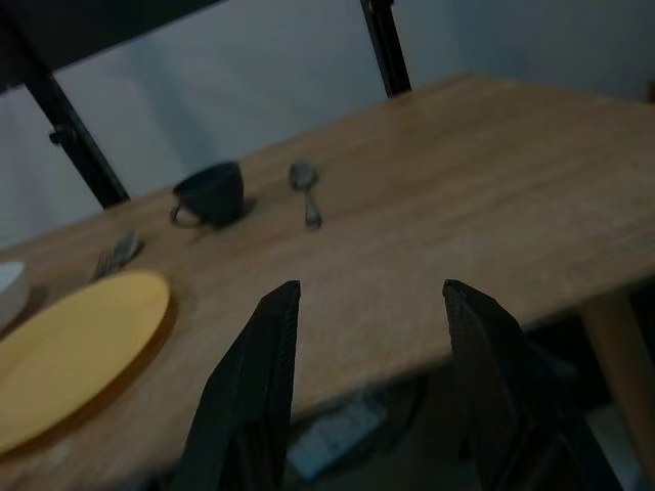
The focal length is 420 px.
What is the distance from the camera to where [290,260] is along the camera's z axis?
0.40m

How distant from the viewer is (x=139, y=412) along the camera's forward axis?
0.960 feet

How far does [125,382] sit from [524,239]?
0.32 metres

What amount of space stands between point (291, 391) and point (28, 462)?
1.022 ft

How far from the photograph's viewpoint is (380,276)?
1.071ft

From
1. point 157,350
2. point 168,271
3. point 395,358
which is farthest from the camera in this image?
point 168,271

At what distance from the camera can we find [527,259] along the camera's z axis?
28.2 centimetres

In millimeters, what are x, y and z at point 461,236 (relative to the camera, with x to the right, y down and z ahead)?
(107, -3, 334)

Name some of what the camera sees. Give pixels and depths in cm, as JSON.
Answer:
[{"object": "table", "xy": [460, 226], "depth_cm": 34.8}]

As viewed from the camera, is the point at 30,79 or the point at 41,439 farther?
the point at 30,79

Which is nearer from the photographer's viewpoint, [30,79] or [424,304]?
[424,304]

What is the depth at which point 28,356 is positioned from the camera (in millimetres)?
412

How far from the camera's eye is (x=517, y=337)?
8.1 centimetres

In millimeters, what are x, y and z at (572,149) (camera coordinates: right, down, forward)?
(233, -87, 394)

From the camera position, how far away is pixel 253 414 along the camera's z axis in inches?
2.61

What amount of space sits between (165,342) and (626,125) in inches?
18.74

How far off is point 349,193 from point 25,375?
0.37 metres

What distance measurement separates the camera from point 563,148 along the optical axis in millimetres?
400
